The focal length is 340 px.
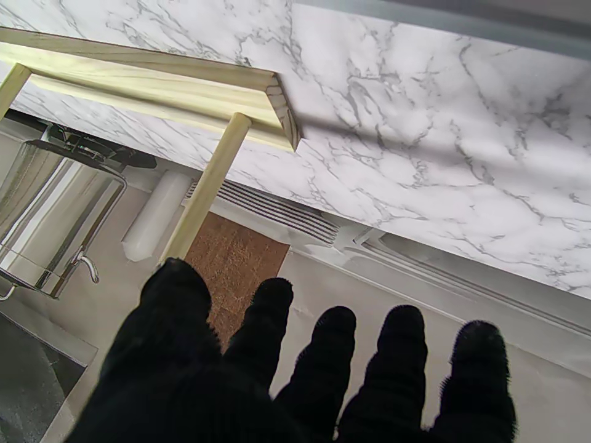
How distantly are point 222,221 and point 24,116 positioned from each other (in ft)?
1.652

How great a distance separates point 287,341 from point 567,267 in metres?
0.333

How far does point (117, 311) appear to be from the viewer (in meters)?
0.503

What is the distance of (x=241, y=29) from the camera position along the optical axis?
0.188m

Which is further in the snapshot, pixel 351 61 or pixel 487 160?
pixel 487 160

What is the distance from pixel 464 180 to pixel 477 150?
4.3 centimetres

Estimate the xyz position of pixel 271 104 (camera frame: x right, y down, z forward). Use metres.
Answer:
(-0.016, -0.076, 0.224)

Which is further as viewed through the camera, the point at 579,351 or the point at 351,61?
the point at 579,351

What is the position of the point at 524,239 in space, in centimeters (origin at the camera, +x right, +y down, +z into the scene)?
(20.4, 1.6, 30.3)

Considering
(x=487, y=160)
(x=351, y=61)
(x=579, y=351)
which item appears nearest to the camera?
(x=351, y=61)

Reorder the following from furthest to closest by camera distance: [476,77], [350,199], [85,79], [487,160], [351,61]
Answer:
[350,199]
[85,79]
[487,160]
[351,61]
[476,77]

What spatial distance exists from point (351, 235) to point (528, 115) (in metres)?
0.331

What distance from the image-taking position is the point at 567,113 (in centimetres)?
15.7

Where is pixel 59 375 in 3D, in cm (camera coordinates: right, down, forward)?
(-35.3, 23.0, 48.1)

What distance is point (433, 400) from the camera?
1.440ft

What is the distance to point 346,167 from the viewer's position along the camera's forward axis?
0.306 m

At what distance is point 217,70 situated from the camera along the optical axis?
22.3 cm

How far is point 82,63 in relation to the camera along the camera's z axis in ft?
0.903

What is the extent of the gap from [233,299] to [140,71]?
33.3 centimetres

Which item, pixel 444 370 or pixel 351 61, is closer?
pixel 351 61

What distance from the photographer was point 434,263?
472mm

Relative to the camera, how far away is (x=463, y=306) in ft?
1.515

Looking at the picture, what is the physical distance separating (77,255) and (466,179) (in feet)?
1.903
